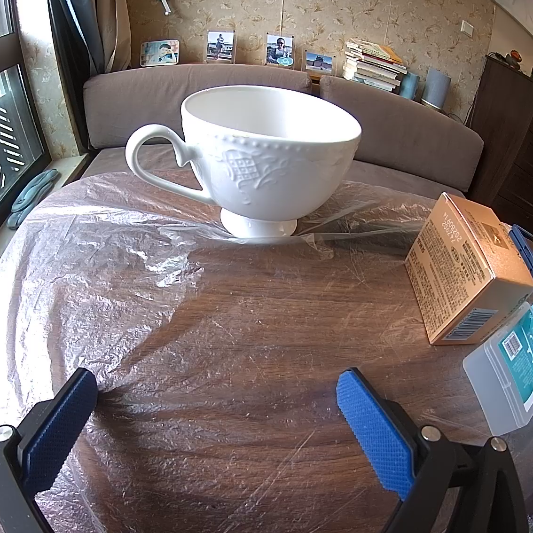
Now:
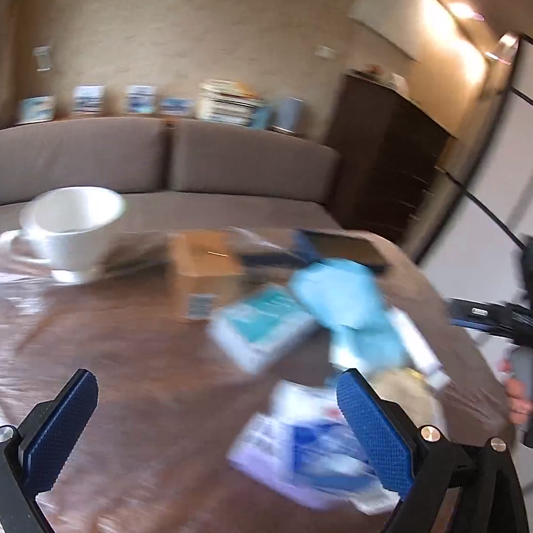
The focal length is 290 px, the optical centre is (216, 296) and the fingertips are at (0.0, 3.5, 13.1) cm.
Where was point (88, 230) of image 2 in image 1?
[310, 145]
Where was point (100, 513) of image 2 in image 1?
out of view
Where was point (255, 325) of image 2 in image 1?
[523, 367]
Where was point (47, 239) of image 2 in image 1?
[229, 144]
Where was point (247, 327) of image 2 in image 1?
[516, 370]
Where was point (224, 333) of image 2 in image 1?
[485, 373]
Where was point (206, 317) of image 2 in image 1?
[464, 340]
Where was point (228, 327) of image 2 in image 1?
[494, 364]
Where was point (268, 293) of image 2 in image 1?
[525, 317]
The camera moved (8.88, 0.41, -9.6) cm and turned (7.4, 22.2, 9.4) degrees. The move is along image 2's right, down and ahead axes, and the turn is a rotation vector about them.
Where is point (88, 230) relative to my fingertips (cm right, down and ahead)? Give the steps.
Match in image 1: (310, 145)
Lens distortion: too large to triangulate
Depth by eye ≈ 20.0 cm
Right of the camera ≈ -9.7 cm
Down from the camera ≈ -5.0 cm
From the fingertips = (right, down, depth) - fingertips = (-9.7, -5.0, 20.0) - (0.0, 3.5, 13.1) = (-9.7, -8.5, 6.9) cm
Between the fingers? no
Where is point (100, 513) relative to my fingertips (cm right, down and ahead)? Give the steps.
Match in image 1: out of view, so can't triangulate
Depth by eye ≈ 12.5 cm
Right of the camera ≈ -6.8 cm
Down from the camera ≈ 12.8 cm
From the fingertips = (right, down, depth) - fingertips = (-6.8, 12.8, 12.5) - (0.0, 3.5, 13.1) = (-6.8, 9.3, -0.6) cm
Between the fingers? no
